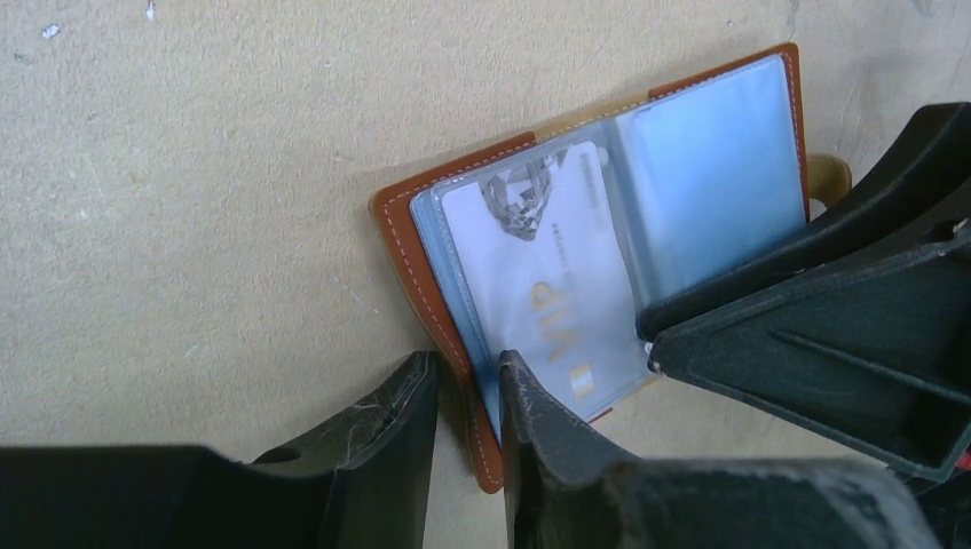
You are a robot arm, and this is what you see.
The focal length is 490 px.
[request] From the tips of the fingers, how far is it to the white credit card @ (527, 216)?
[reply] 47 mm
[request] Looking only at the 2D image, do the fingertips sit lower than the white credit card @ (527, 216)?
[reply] yes
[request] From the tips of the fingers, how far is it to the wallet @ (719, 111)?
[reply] 122 mm
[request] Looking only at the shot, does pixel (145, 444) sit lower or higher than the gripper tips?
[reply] lower
